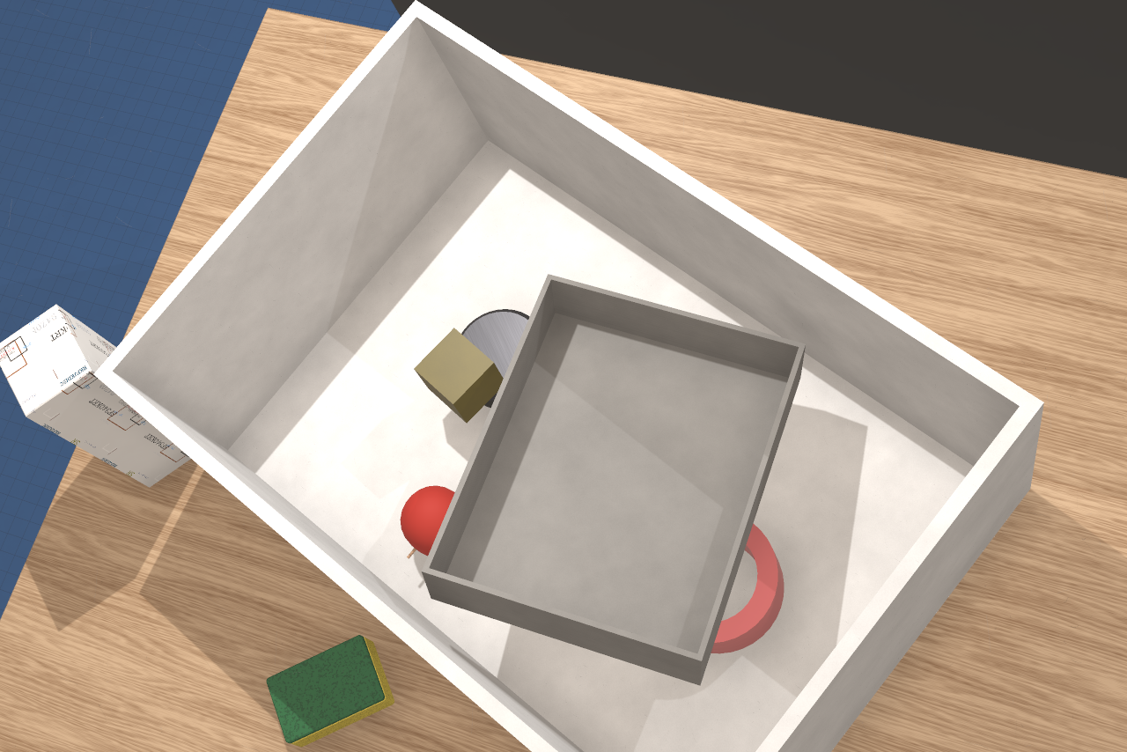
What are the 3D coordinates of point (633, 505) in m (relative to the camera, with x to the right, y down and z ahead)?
(0.056, 0.103, 1.260)

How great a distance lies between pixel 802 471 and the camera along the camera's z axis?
132.4 centimetres

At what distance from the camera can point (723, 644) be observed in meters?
1.25

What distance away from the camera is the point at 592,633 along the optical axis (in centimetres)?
117.1

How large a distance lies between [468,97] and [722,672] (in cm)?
54.6

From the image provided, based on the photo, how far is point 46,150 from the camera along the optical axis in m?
2.63

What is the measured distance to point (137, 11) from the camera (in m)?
2.68

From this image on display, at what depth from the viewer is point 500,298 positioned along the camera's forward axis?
144.1 centimetres

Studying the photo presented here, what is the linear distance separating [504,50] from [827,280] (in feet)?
2.84

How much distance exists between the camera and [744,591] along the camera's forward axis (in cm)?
130.1

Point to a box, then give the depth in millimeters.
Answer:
(85, 397), 1292 millimeters

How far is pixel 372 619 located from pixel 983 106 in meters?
0.82

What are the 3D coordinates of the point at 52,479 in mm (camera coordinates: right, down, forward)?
(-777, 157, 2416)

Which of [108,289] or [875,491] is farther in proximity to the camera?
[108,289]

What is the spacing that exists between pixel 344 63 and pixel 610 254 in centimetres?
35.5

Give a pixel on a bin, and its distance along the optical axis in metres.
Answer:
(617, 477), 1.272 metres

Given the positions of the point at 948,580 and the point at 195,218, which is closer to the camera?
the point at 948,580

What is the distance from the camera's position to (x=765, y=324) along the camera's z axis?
1368mm
